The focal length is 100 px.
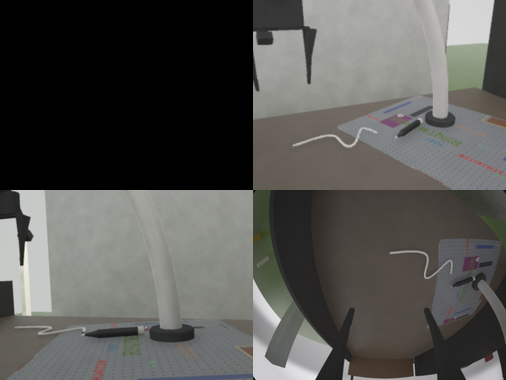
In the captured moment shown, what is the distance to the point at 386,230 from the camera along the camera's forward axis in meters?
0.21

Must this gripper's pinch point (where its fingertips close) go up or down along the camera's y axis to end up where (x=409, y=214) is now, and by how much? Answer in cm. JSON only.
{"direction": "up", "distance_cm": 20.5}

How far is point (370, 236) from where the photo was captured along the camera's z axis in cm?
22.6

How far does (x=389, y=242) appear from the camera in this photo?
0.764 ft

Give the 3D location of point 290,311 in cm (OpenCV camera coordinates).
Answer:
(-165.1, 49.6, 121.7)

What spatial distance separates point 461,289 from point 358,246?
1.445ft

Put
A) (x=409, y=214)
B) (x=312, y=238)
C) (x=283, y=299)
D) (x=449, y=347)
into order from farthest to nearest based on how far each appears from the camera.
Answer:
(x=283, y=299)
(x=449, y=347)
(x=312, y=238)
(x=409, y=214)

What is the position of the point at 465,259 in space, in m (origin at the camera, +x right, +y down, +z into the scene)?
(0.298, -0.088, 0.234)

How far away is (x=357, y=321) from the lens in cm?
48.0

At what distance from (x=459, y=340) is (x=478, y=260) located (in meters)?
0.81

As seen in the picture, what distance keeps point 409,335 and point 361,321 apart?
1.124 ft

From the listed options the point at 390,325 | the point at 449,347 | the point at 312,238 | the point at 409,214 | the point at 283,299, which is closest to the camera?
the point at 409,214

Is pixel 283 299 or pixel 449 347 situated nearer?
pixel 449 347

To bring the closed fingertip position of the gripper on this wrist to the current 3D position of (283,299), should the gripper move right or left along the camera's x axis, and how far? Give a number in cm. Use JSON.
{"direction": "left", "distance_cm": 231.0}

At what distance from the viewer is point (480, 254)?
20.8 centimetres

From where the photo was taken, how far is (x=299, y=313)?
4.547 ft

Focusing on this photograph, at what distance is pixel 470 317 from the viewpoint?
18.72 inches

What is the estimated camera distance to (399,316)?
17.01 inches

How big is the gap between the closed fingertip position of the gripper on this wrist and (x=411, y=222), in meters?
0.21

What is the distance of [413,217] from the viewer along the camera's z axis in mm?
187

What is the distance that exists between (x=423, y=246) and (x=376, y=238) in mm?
130

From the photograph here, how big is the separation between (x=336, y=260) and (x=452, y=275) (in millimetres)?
396

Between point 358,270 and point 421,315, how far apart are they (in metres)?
0.35

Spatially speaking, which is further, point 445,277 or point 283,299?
point 283,299

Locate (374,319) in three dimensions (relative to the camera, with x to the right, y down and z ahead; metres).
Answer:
(-0.024, 0.172, 0.456)

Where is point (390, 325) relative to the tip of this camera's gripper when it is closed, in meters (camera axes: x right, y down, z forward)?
(0.042, 0.178, 0.351)
